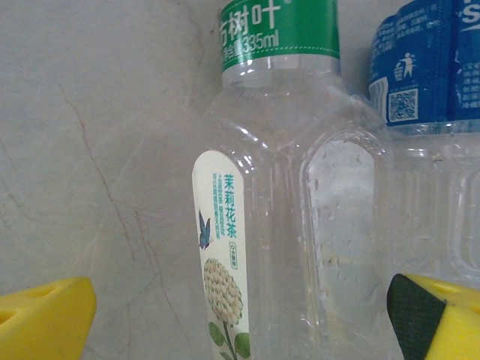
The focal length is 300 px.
Input: Which way should the camera pan to bring the blue-labelled bottle located at (427,112) to the middle of the frame: right or left?
Output: right
Input: After mirroring the image left-to-right, would the green-labelled bottle located at (285,210) sit to the left or right of the blue-labelled bottle located at (427,112)?
Output: right
